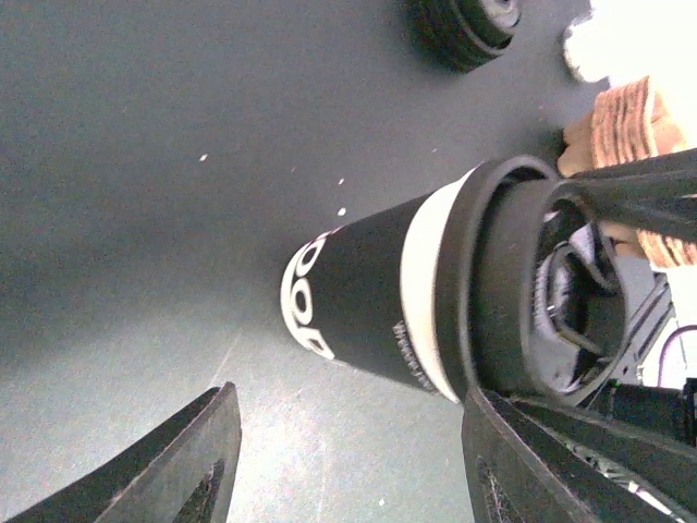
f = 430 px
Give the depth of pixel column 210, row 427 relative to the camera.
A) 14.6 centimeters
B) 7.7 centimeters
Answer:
B
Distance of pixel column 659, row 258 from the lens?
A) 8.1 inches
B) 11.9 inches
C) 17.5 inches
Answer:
C
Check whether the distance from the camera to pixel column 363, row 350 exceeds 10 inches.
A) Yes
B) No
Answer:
B
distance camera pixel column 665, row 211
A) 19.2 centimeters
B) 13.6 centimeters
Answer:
B
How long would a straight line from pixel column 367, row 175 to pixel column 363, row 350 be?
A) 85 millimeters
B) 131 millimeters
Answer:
B
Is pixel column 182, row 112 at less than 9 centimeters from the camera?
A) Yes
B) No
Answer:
B
